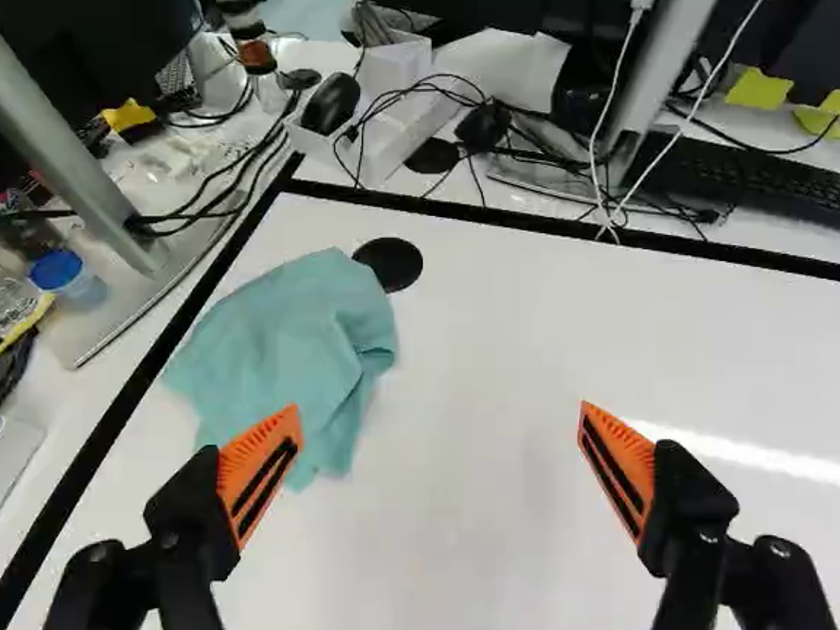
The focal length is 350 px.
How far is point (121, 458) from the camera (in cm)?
30.6
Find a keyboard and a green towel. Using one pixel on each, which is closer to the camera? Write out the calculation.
Keyboard: at (741, 177), depth ~ 46.8 cm
Green towel: at (304, 336), depth ~ 31.8 cm
Comparison: 31.8 < 46.8
Answer: green towel
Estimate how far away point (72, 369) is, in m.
0.402
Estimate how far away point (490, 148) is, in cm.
50.8
